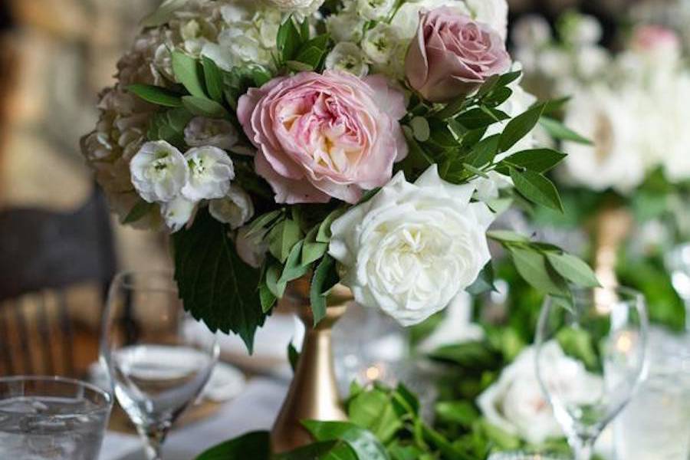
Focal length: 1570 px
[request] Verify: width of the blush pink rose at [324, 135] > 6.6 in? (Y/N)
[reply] N
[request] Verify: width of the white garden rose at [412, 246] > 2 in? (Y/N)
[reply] Y
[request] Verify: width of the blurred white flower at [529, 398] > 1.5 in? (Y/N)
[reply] Y
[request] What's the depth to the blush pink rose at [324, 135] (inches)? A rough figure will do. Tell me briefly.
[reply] The blush pink rose at [324, 135] sits 35 in from the camera.
